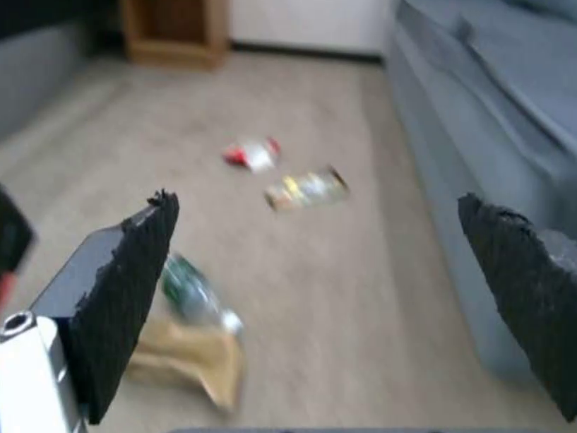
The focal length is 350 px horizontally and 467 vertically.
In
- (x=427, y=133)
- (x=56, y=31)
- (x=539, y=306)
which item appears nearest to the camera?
(x=539, y=306)

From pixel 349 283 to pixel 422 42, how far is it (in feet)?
1.92

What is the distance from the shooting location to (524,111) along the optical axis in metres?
0.46

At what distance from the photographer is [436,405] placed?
50.9cm

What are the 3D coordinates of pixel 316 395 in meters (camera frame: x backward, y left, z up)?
(-0.513, -0.042, -0.199)

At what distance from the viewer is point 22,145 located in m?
1.01

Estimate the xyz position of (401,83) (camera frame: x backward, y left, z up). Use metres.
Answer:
(-1.232, -0.411, 0.363)

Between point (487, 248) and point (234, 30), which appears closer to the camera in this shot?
point (487, 248)

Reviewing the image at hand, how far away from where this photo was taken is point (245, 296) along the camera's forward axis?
643mm

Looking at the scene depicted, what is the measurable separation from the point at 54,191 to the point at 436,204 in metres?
0.93

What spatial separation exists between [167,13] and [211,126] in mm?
908

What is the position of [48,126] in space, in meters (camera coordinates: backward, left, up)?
(-1.108, 0.780, 0.221)

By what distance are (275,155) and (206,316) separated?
0.52 metres

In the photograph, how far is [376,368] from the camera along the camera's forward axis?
0.55 metres

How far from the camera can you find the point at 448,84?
715 millimetres

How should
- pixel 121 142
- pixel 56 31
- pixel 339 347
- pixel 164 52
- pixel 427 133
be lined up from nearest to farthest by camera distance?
pixel 339 347, pixel 427 133, pixel 121 142, pixel 56 31, pixel 164 52

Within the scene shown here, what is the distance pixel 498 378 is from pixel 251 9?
5.429 feet

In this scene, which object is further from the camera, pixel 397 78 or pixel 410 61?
pixel 397 78

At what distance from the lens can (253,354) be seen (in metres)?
0.56

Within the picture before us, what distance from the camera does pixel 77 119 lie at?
1.16m

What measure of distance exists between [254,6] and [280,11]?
0.14m

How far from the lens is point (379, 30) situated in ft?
5.68

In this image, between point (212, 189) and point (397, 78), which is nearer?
point (212, 189)
